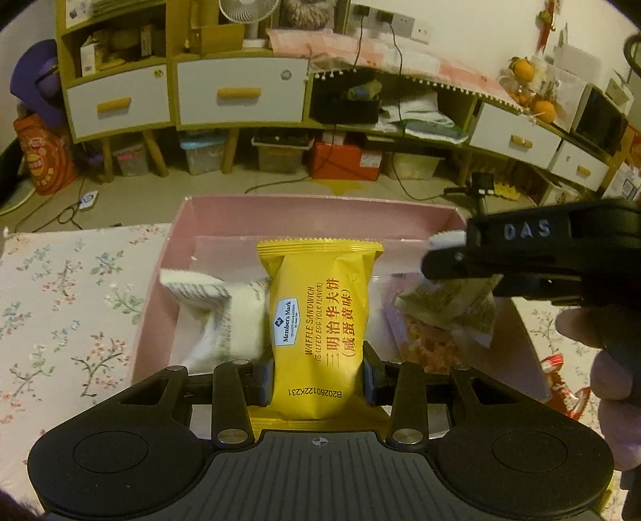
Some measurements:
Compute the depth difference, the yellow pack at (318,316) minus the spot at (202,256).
-11.6 centimetres
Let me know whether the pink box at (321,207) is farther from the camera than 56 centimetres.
no
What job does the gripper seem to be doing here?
Moving packaged snacks into or out of a bin
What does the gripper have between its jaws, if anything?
A yellow snack packet
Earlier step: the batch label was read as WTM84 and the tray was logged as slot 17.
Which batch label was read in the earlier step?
WTM84
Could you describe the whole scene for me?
A black gripper holds a yellow packet over a pink bin with other snack packets in it, on a table with a floral cloth. A hand is holding a black device at the right. Behind the table are low cabinets with white drawers, storage tubs, a small fan and various household items.
